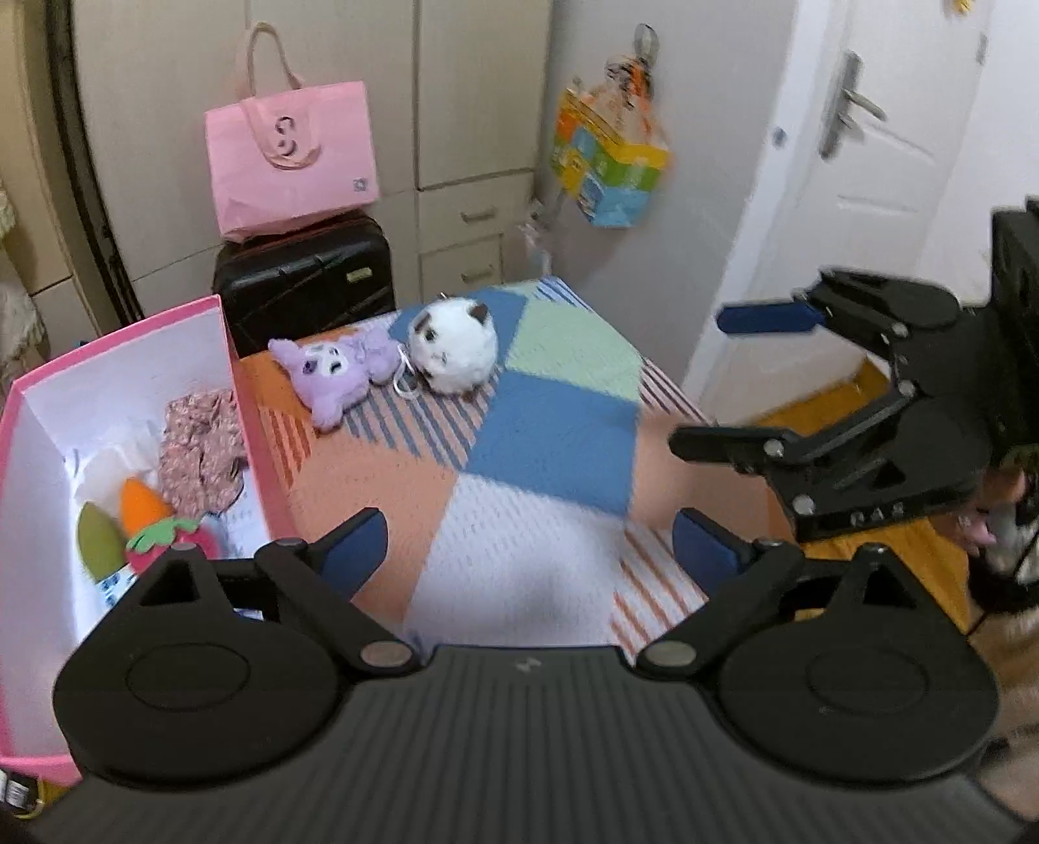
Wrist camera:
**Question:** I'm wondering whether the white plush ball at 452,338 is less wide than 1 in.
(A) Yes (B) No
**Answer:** B

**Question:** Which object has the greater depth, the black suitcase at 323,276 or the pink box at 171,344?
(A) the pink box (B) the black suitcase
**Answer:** B

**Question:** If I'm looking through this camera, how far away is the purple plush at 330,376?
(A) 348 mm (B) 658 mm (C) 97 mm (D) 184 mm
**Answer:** A

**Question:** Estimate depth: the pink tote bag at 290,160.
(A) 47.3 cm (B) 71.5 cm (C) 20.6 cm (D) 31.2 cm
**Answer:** B

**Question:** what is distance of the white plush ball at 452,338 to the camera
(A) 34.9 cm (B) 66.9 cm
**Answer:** A

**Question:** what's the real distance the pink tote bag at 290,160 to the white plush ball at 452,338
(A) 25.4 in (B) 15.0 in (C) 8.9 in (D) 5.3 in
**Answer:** A

